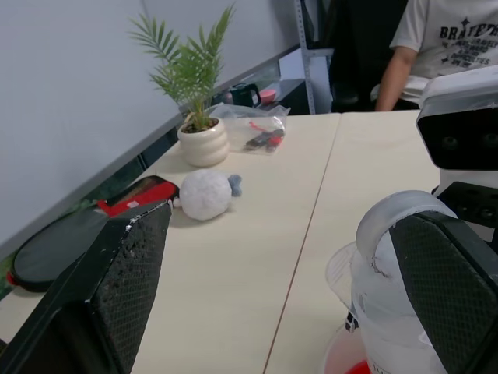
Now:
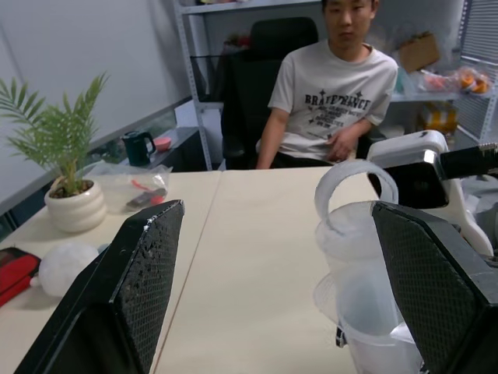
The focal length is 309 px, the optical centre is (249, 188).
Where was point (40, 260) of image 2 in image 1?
[177, 187]
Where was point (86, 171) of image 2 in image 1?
[210, 111]
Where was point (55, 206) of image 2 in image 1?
[187, 140]
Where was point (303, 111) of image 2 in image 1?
[435, 48]
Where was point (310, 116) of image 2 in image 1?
[443, 54]
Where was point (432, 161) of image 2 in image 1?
out of view
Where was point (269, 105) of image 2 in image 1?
[392, 45]
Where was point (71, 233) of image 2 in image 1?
[199, 167]
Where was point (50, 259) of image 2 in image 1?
[188, 184]
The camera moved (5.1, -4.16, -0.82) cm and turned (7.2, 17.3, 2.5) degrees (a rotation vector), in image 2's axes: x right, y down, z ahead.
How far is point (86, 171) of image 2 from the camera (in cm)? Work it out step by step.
Match in image 1: (210, 111)
Lens distortion: small
With the camera's turn undone = (210, 111) rotated by (-7.2, -17.3, -2.5) degrees = (108, 150)
Parallax in x = 108 − 86 = 22 px
Pixels from centre = 108 − 249 = -141 px
Depth = (focal length × move right − pixels from centre × move ahead) / parallax = (309 × 5.1 − (-141) × (-0.82)) / 22 = (1575.9 − 115.62) / 22 = 1460.28 / 22 = 66.4 cm
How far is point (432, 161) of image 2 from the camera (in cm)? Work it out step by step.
Match in image 1: out of view, so can't triangulate
Depth by eye ≈ 17.3 cm
